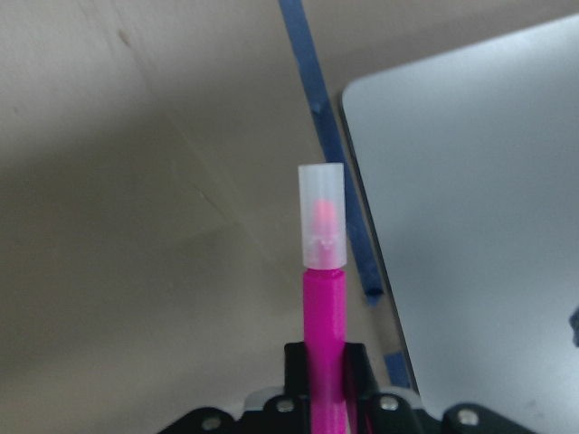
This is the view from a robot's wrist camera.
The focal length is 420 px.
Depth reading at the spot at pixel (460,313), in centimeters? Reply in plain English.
The spot at pixel (460,313) is at a depth of 20.7 centimetres.
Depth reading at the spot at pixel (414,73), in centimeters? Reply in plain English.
The spot at pixel (414,73) is at a depth of 18.6 centimetres.
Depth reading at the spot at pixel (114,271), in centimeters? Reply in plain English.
The spot at pixel (114,271) is at a depth of 18.8 centimetres.
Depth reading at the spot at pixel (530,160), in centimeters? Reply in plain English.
The spot at pixel (530,160) is at a depth of 19.9 centimetres.
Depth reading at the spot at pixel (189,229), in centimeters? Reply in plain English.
The spot at pixel (189,229) is at a depth of 18.9 centimetres.
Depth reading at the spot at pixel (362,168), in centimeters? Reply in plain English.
The spot at pixel (362,168) is at a depth of 19.0 centimetres.
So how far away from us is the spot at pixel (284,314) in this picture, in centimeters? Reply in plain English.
The spot at pixel (284,314) is at a depth of 20.1 centimetres.
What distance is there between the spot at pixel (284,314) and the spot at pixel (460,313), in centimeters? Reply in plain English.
Between the spot at pixel (284,314) and the spot at pixel (460,313), the distance is 8.8 centimetres.
